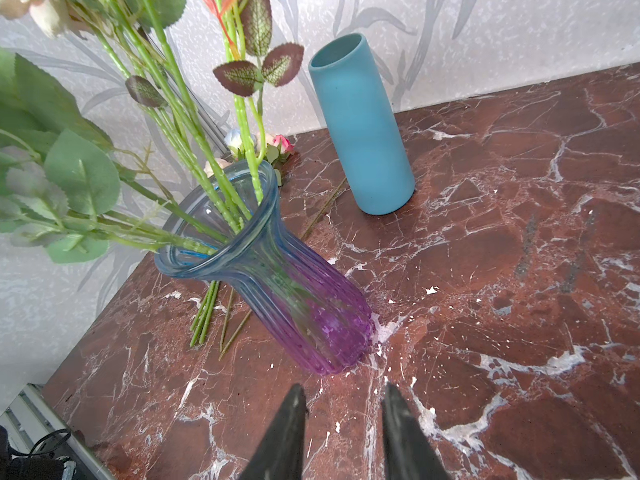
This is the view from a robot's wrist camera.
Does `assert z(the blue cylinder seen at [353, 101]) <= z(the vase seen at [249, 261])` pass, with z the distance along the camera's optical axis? no
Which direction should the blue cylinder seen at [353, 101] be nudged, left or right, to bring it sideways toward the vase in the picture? left
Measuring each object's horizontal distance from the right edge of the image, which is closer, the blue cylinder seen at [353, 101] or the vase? the blue cylinder
